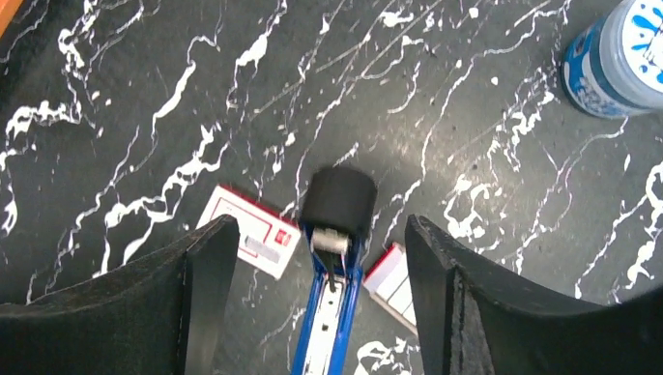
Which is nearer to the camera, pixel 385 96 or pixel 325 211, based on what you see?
pixel 325 211

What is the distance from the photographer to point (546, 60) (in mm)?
274

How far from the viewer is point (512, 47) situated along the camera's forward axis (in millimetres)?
276

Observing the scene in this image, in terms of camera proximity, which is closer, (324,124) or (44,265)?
(324,124)

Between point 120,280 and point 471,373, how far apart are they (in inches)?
2.83

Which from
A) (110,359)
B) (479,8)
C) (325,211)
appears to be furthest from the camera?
(479,8)

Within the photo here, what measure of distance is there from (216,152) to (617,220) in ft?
0.921

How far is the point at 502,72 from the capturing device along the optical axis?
278 millimetres

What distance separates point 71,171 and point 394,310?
0.865 feet

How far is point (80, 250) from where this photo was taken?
32.5 centimetres

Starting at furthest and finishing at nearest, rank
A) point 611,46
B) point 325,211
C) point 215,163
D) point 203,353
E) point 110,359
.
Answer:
point 215,163 → point 611,46 → point 325,211 → point 203,353 → point 110,359

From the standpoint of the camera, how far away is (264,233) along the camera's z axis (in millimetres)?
289

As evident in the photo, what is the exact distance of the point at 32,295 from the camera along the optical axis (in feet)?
1.092

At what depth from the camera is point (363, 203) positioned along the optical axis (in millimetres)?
151

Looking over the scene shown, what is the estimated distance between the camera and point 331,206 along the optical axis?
145mm

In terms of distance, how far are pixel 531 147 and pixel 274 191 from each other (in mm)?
180

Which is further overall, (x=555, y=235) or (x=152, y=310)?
(x=555, y=235)

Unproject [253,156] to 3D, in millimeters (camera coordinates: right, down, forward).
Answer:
(-56, -23, 303)

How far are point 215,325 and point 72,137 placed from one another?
267 mm

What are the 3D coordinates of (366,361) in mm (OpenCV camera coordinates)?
(25, 124, 301)

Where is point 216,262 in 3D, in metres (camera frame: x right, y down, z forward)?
(-0.034, 0.022, 0.126)

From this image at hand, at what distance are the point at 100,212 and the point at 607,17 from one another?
0.359m

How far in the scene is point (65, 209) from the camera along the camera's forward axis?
1.067 feet
